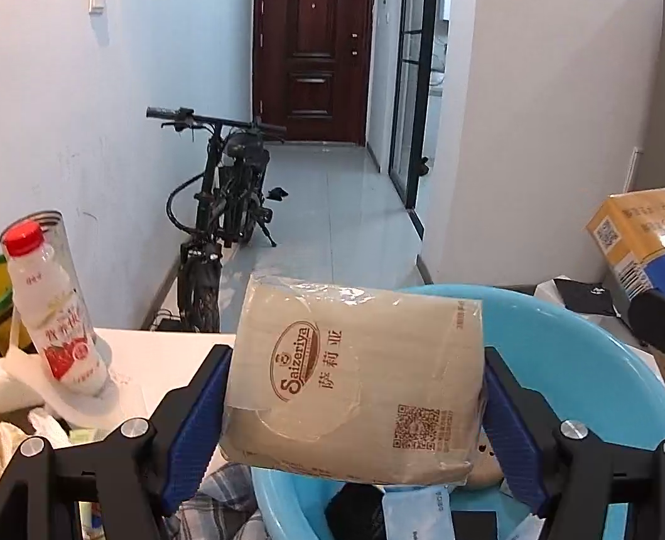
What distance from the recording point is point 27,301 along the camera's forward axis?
26.5 centimetres

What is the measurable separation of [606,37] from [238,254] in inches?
81.70

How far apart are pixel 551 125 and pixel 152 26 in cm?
168.8

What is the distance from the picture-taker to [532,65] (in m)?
1.163

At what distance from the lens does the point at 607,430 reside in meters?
0.243

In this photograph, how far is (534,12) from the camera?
3.435 feet

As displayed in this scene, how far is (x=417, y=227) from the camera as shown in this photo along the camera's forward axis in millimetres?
2383

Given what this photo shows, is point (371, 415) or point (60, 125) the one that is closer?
point (371, 415)

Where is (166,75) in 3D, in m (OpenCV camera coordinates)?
(-0.773, -0.874, 1.481)

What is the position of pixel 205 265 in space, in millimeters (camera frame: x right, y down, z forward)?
(-421, -12, 1233)

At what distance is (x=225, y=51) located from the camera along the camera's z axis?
2399mm

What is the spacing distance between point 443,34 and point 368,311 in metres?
2.543

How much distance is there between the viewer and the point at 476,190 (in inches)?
56.90

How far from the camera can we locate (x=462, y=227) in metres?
1.537

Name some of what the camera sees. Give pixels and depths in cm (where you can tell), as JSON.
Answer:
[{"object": "bicycle", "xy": [221, 207]}, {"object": "white table", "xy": [152, 358], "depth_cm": 40.7}, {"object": "tan paper-wrapped packet", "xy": [353, 383], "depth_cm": 10.0}, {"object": "blue basin", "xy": [591, 352], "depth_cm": 27.4}, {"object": "red-capped drink bottle", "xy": [51, 308], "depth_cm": 28.1}]

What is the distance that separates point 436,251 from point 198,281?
1019mm

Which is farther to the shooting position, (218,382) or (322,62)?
(322,62)

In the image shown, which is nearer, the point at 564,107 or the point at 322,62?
the point at 564,107
